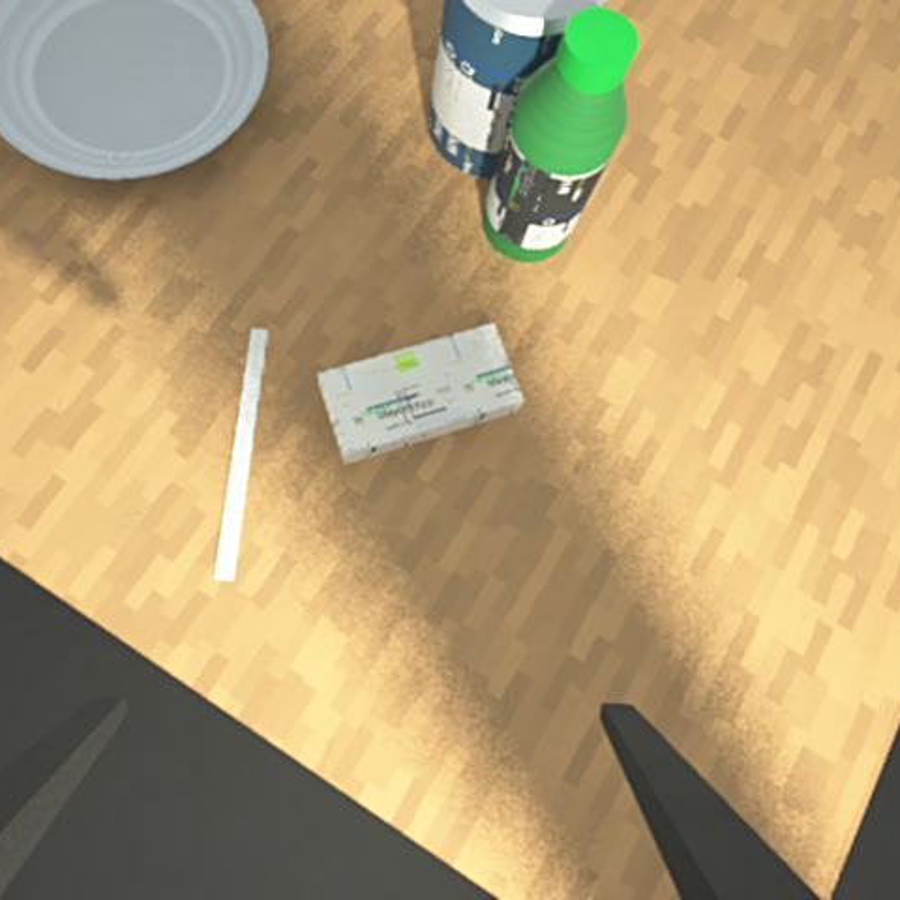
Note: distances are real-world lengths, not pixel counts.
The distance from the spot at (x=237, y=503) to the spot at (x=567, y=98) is 24 centimeters.
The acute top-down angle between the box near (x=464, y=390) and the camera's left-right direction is 19 degrees.
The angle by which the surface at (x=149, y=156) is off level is 26 degrees.
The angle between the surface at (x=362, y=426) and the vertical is 90 degrees.
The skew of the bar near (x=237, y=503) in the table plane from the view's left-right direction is 86 degrees.
